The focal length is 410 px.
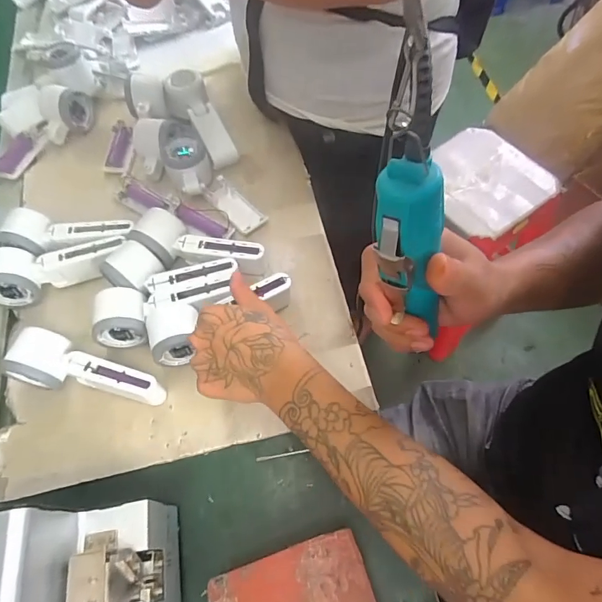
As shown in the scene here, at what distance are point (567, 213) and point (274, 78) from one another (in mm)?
1126

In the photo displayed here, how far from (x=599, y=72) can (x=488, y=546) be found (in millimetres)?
1422

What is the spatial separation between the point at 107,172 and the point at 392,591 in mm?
649

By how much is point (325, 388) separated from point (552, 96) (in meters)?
1.43

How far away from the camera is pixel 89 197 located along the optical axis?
2.160ft

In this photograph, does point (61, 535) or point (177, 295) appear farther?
point (177, 295)

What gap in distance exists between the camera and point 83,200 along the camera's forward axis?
65.8 cm

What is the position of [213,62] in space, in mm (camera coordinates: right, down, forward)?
(-144, -394, 745)

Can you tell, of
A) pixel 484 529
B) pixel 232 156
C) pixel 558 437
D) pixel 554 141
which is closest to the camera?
pixel 484 529

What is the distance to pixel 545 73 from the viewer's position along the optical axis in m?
1.34

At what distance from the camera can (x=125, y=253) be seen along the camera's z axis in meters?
0.51

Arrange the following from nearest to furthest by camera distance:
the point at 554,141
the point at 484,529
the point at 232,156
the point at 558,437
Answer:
the point at 484,529, the point at 558,437, the point at 232,156, the point at 554,141

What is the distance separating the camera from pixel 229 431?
1.421 ft

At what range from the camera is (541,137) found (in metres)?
1.36

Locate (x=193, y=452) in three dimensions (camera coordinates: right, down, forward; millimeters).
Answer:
(-112, 160, 426)

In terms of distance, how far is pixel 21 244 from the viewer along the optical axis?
530mm

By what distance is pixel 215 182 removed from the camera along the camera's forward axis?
61.3 centimetres

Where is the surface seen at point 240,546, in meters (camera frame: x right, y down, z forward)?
(-0.056, 0.232, 0.370)

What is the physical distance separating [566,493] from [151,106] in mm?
738

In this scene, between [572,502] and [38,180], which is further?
[38,180]

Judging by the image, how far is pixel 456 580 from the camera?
0.808ft

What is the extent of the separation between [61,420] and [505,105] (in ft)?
5.38
